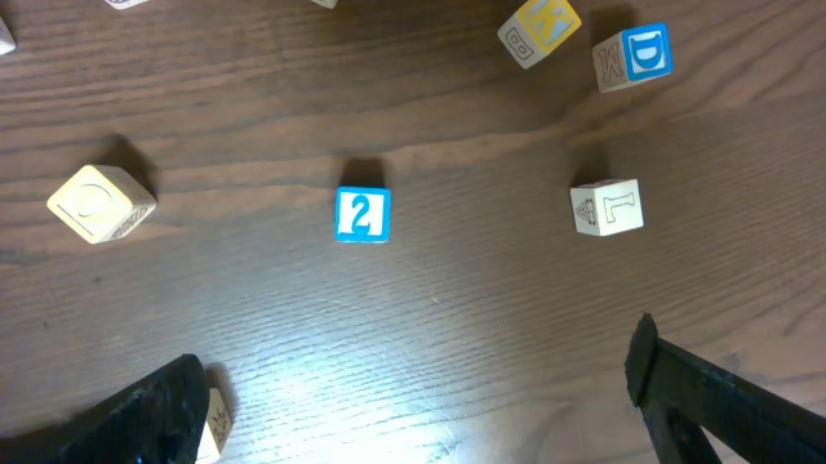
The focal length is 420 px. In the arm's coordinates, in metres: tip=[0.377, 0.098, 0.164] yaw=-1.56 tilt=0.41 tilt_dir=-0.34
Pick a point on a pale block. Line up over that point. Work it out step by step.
Pale block: at (102, 203)
Spot straight below the gripper: (370, 274)
Gap right in the picture ≈ -0.137 m
Gap up in the picture ≈ 0.043 m
Picture right, in the arm's axes = (cos(yaw), sin(yaw)) = (cos(-1.56), sin(-1.56)) = (0.011, -1.000)
Picture up, in the arm's axes = (-sin(yaw), cos(yaw)) = (1.000, 0.011)
Move = gap right × picture right + gap up × picture up = -0.137 × (0.011, -1.000) + 0.043 × (1.000, 0.011) = (0.041, 0.137) m
New position = tip + move = (0.377, 0.098) + (0.041, 0.137) = (0.418, 0.235) m
Length of the move = √(0.041² + 0.137²) = 0.143 m
Lined up already (within 0.02 m)? 0.143 ≥ 0.02, so no
